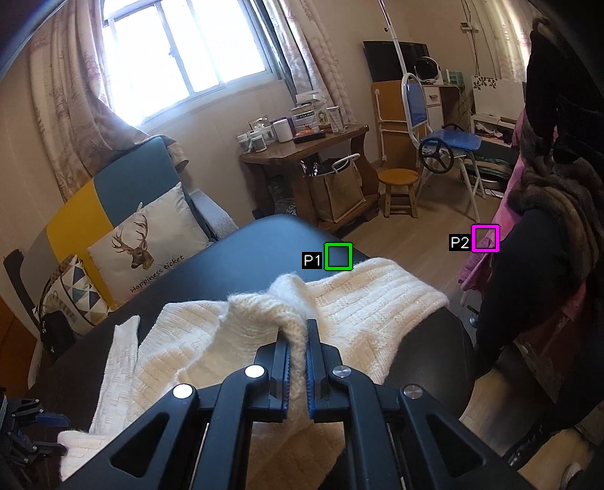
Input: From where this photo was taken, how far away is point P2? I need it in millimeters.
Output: 431 mm.
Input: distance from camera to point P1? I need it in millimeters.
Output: 362 mm.
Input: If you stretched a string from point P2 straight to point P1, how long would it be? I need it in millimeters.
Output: 404 mm.
